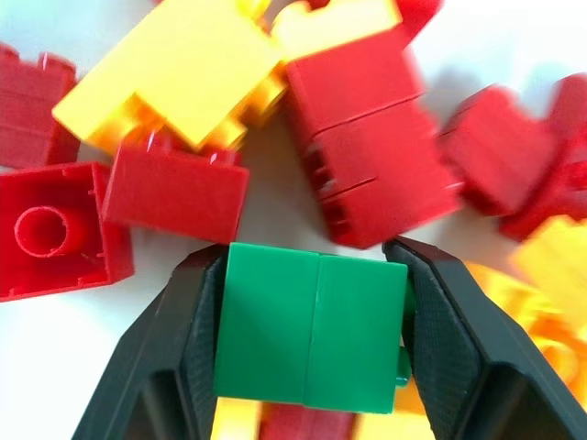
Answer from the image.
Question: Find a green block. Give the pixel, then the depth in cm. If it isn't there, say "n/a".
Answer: [312, 331], 7.9 centimetres

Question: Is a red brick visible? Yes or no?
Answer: Yes.

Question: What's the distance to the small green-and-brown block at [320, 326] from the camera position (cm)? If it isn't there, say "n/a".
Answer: n/a

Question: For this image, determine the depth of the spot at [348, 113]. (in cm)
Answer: ~8.9 centimetres.

